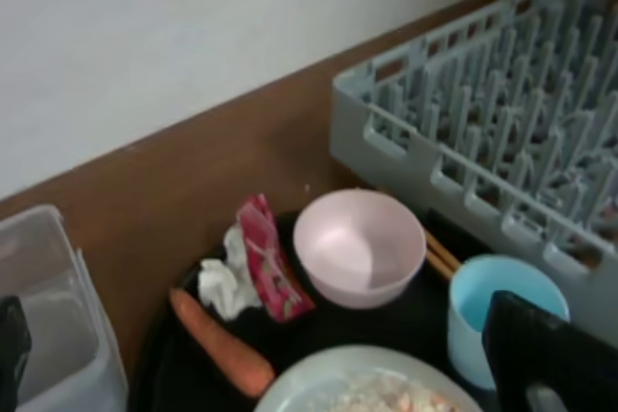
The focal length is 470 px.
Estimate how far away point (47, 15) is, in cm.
53.0
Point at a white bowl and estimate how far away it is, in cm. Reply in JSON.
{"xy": [360, 237], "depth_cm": 49.0}
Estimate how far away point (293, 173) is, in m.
0.60
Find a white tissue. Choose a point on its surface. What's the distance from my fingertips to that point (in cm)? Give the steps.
Where the fingertips would meet: at (254, 320), depth ≈ 9.5 cm
White tissue: at (224, 280), depth ≈ 44.7 cm
Forward = object depth − fingertip depth = 44.7 − 9.5 = 35.2 cm
Right of the fingertips ≈ -3.2 cm
Down from the fingertips ≈ 8.7 cm
Total distance = √(forward² + right² + down²) = √(35.2² + (-3.2)² + 8.7²) = 36.4 cm
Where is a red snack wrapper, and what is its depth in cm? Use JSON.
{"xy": [285, 299], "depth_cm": 42.9}
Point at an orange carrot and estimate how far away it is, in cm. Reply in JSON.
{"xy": [247, 369], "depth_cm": 37.6}
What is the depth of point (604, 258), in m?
0.35
